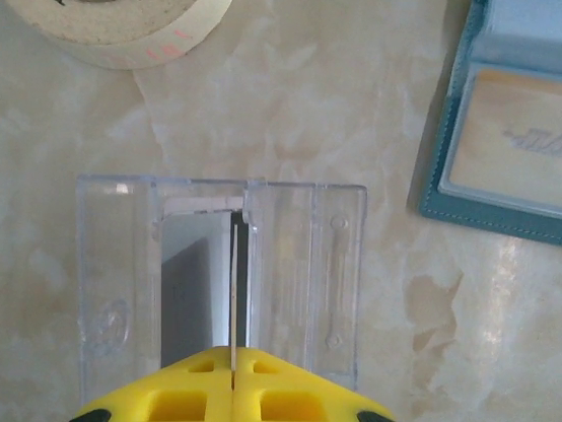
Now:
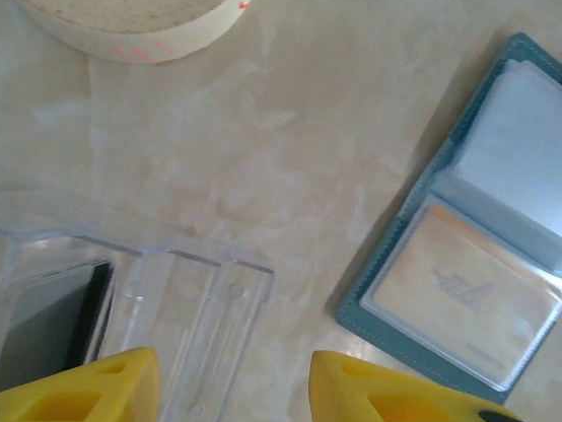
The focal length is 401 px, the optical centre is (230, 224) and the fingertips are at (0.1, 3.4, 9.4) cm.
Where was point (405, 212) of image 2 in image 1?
[454, 90]
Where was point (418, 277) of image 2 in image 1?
[490, 145]
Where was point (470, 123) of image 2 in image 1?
out of view
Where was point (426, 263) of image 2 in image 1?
[494, 129]
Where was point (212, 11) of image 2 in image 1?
out of view
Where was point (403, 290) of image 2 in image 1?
[479, 163]
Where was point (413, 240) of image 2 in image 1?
[471, 112]
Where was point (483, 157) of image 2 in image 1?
[513, 3]
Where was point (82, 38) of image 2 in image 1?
[121, 54]
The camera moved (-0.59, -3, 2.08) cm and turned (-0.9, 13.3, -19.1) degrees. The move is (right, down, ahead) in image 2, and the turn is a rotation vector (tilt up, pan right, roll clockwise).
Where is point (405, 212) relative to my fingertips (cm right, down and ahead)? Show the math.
Same point in image 1: (454, 90)
Lens distortion: small
Corrected for the turn = (454, 90) rotated by (0.9, -13.3, 19.1) degrees = (374, 156)
Parallax in y = 156 - 212 = -56 px
Pixels from centre = 156 - 224 = -68 px
Depth = (focal length * move down - pixels from centre * move ahead) / parallax = (401 * (-3) - (-68) * 2.08) / (-56) = (-1203 - (-141.44)) / (-56) = -1061.56 / (-56) = 19.0 cm
Right of the camera = (x - centre x) * depth / focal length = (405 - 230) * 19.0 / 401 = 8.3 cm
Down from the camera = (y - centre y) * depth / focal length = (212 - 224) * 19.0 / 401 = -0.6 cm
From the fingertips = (right, down, depth) - fingertips = (8.3, -0.6, 19.0) - (0.1, 3.4, 9.4) = (8.2, -4.0, 9.6) cm
Is that point where the fingertips would close? no
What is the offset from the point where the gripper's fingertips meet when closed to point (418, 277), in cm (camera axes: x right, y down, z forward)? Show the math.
Same point in image 1: (490, 145)
Lens distortion: small
Corrected for the turn = (490, 145) rotated by (0.9, -13.3, 19.1) degrees = (386, 213)
Parallax in y = 213 - 277 = -64 px
Pixels from centre = 213 - 224 = -11 px
Depth = (focal length * move down - pixels from centre * move ahead) / parallax = (401 * (-3) - (-11) * 2.08) / (-64) = (-1203 - (-22.88)) / (-64) = -1180.12 / (-64) = 18.4 cm
Right of the camera = (x - centre x) * depth / focal length = (418 - 230) * 18.4 / 401 = 8.6 cm
Down from the camera = (y - centre y) * depth / focal length = (277 - 224) * 18.4 / 401 = 2.4 cm
From the fingertips = (right, down, depth) - fingertips = (8.6, 2.4, 18.4) - (0.1, 3.4, 9.4) = (8.5, -1.0, 9.0) cm
Is that point where the fingertips would close? no
